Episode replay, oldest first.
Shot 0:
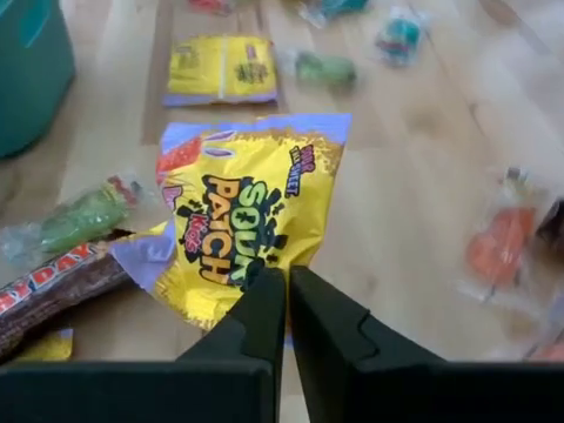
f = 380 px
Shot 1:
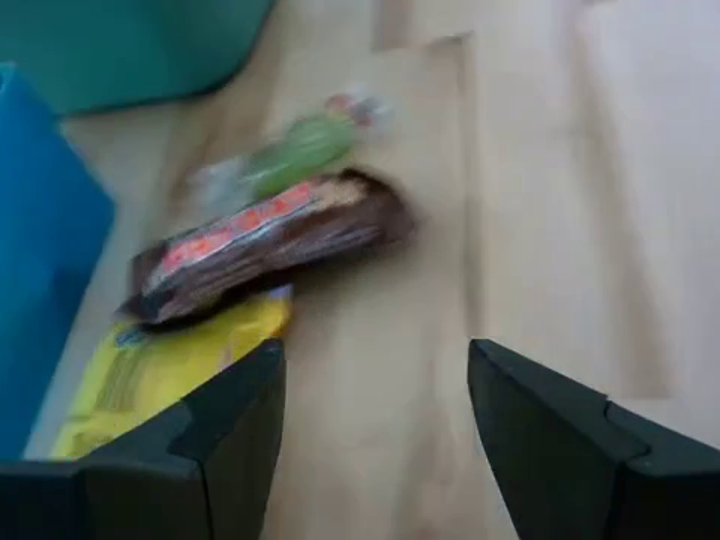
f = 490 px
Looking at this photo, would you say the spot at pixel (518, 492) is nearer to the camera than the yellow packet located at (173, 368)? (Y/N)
Y
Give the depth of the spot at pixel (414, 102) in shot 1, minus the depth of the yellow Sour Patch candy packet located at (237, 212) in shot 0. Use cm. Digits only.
7.8
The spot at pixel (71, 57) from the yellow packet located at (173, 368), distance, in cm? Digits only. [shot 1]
16.4
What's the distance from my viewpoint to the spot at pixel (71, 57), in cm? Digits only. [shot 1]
21.6
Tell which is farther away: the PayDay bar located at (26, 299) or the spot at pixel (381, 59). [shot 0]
spot at pixel (381, 59)
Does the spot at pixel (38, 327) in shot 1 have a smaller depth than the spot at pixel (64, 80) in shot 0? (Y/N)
Y
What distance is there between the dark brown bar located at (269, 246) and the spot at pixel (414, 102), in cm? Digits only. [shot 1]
9.0
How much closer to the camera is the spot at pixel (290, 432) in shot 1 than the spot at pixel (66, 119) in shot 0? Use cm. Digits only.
11.0
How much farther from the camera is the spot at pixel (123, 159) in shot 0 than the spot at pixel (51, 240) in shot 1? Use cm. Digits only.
5.3
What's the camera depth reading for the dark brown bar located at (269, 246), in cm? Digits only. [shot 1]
14.7
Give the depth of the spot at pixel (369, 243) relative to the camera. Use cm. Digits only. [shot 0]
20.0
